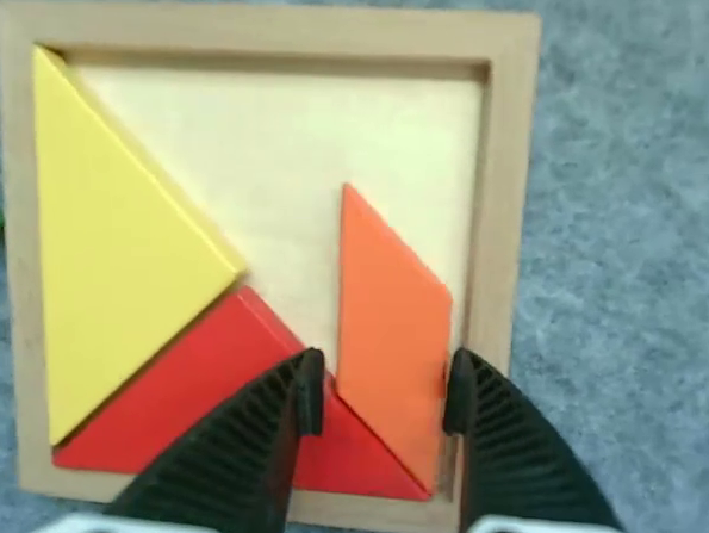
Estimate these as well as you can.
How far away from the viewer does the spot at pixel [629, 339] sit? 12.6 cm.
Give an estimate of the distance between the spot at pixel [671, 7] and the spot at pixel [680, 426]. That's roughly 9.5 cm.
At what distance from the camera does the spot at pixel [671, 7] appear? Depth: 11.5 cm.
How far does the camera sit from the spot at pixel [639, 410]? 12.8 cm.
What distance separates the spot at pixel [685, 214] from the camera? It's 12.0 cm away.
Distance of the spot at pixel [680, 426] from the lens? Roughly 12.7 cm.
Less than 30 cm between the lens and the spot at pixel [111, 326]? yes
